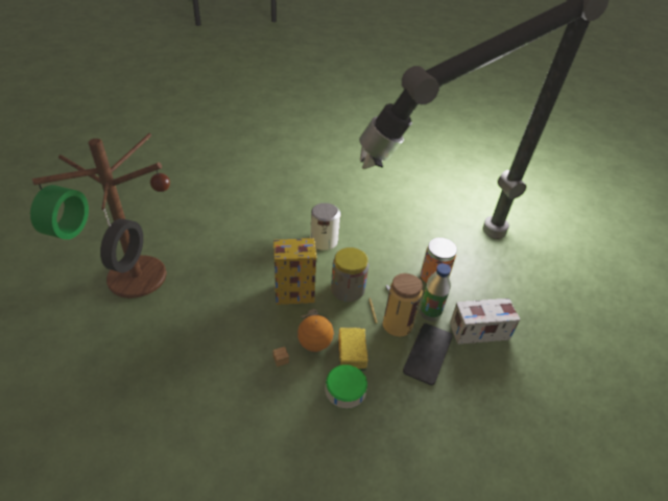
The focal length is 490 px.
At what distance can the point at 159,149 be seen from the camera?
5.336 feet

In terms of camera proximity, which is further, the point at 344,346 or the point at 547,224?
the point at 547,224

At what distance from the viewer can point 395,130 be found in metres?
0.996

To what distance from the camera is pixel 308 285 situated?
45.09 inches

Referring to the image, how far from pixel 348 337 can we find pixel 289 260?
0.694ft

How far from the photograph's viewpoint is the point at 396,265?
130.0cm

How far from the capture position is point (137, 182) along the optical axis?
149.3 centimetres

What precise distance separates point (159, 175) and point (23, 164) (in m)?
0.801

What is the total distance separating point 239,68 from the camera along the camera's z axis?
2.110 m

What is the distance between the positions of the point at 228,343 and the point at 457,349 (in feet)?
1.688

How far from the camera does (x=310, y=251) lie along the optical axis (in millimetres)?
1099

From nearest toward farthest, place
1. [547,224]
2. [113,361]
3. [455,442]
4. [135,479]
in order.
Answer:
[135,479]
[455,442]
[113,361]
[547,224]

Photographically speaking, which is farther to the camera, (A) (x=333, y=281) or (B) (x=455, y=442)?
(A) (x=333, y=281)

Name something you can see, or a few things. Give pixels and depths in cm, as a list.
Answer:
- can (325, 225): 126.0 cm

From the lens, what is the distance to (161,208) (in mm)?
1412

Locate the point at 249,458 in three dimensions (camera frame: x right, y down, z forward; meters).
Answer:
(-0.155, 0.384, 0.911)

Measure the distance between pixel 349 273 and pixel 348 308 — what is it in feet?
0.331

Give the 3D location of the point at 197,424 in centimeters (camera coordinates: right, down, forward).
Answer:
(-26.3, 33.5, 95.3)
